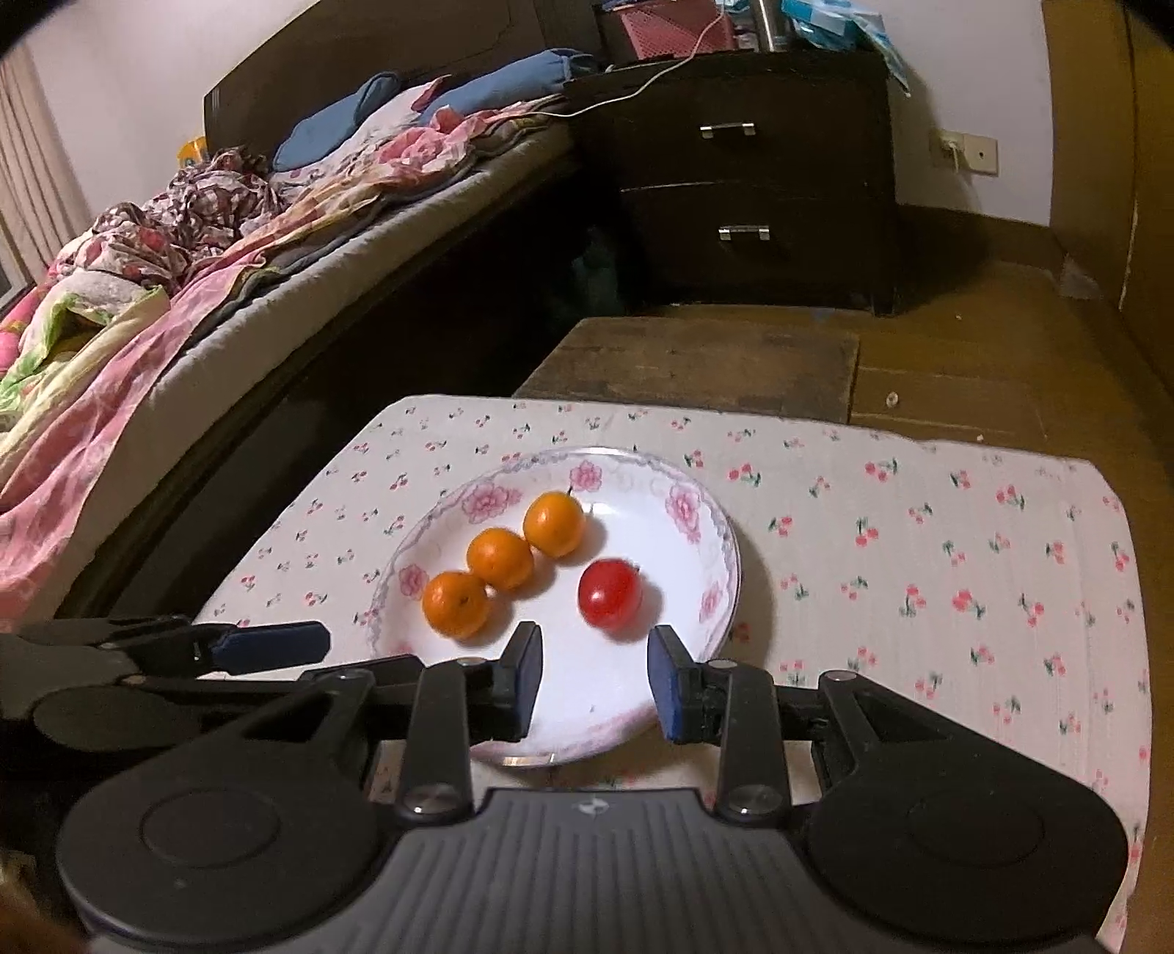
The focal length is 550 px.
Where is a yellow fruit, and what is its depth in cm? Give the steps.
Position in the image: (556, 521)
Opposite edges: (537, 549), (574, 498)
Size in the image = √((574 - 537)² + (549 - 498)²) = 63 px
Actual size ≈ 3.3 cm
Depth = focal length × actual size / size in the image = 550 × 3.3 / 63 = 28.8 cm
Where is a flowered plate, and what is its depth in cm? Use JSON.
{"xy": [654, 518], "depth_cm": 29.5}
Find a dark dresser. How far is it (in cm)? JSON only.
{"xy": [748, 166], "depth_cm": 77.8}
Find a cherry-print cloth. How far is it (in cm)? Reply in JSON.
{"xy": [972, 577], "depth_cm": 22.5}
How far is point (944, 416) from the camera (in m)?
0.681
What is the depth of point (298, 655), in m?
0.197
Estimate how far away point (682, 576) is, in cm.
26.6
